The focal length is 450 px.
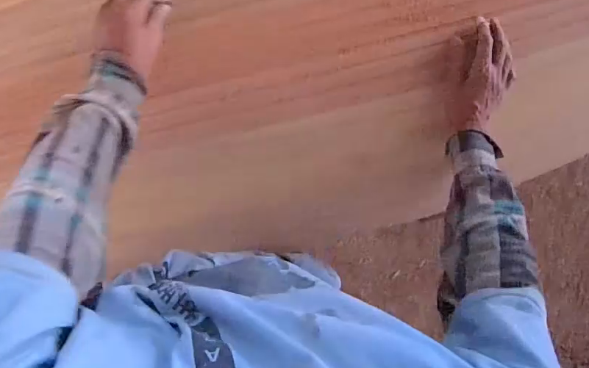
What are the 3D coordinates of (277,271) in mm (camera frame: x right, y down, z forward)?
(-13, 84, 430)

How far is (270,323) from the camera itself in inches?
12.58

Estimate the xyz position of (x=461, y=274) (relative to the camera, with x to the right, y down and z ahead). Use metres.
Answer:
(0.183, 0.102, 0.460)

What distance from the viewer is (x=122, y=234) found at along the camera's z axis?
0.63 meters

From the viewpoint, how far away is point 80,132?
1.284ft

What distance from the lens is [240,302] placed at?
0.34 m

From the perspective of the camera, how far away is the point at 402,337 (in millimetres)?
310

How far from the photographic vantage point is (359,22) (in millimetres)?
562

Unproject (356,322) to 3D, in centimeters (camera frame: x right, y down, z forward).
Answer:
(5.1, 10.6, 33.1)

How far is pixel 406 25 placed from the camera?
57.1 cm

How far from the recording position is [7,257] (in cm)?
28.7

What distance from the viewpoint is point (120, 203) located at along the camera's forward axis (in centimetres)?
61.5
